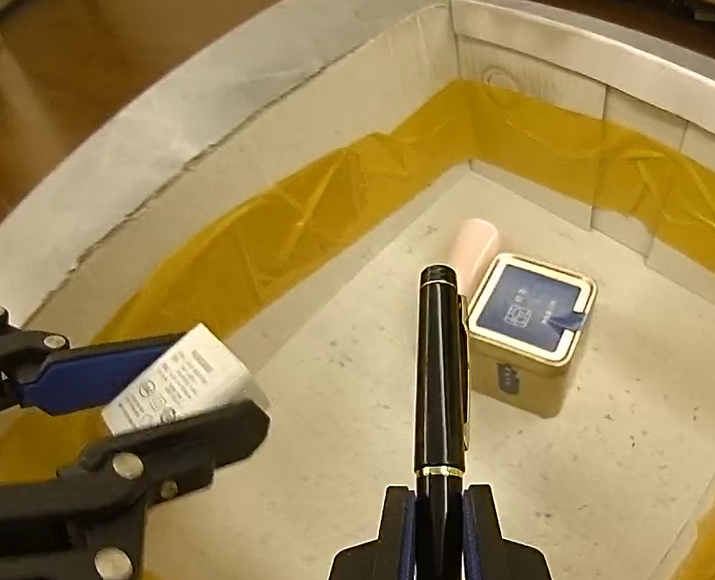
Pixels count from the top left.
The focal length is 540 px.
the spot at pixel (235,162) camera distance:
213 millimetres.
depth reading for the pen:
130 millimetres.
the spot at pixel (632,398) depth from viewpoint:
225 millimetres.
